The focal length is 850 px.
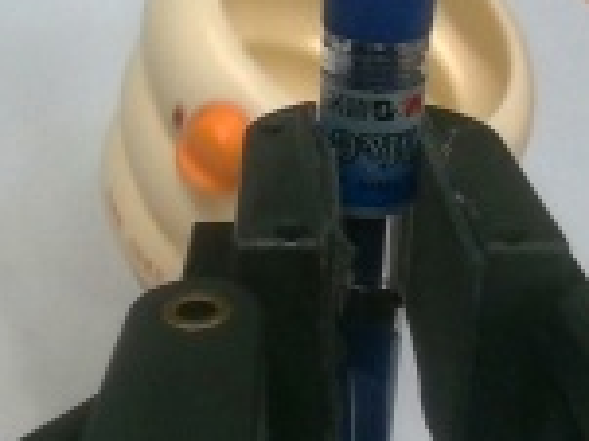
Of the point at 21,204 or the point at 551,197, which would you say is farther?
the point at 551,197

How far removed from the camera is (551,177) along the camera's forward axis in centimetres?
33.8

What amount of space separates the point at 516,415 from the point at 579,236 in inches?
10.46

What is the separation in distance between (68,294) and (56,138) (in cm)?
5.4

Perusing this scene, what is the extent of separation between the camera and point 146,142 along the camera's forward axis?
21.4cm

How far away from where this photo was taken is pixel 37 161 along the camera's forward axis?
26.6 centimetres

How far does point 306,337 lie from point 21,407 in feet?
0.57

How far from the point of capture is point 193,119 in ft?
0.60

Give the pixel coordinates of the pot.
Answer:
(314, 60)

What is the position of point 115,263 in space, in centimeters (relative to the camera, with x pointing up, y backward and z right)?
(-1.3, -25.8, -5.4)

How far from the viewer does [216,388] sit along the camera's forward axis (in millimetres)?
63

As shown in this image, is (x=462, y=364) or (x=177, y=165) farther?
(x=177, y=165)

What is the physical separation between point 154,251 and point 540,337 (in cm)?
17.0

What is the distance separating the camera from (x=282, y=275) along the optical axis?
76mm

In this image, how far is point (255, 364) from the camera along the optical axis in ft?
0.21

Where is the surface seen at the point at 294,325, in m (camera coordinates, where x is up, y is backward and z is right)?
(-0.009, -0.077, 0.000)

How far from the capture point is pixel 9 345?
0.24 m

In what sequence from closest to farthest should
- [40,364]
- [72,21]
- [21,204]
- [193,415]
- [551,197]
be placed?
[193,415], [40,364], [21,204], [72,21], [551,197]
